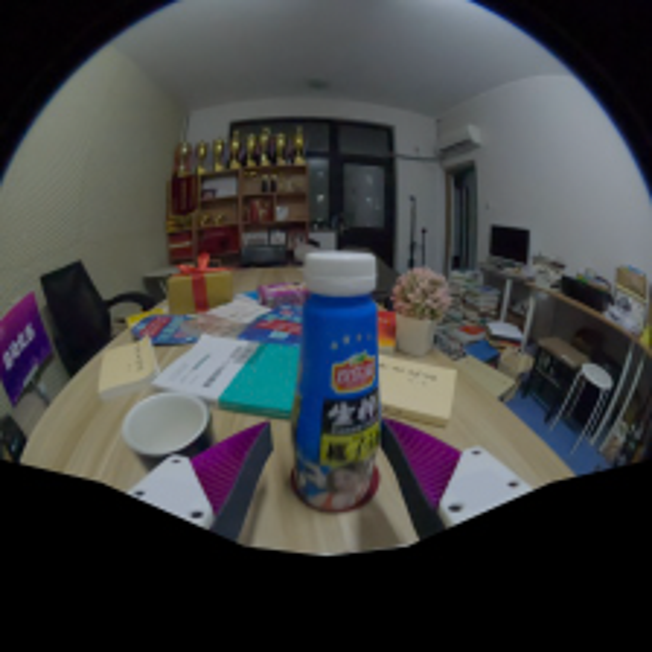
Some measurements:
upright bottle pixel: (342, 379)
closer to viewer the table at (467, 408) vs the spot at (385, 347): table at (467, 408)
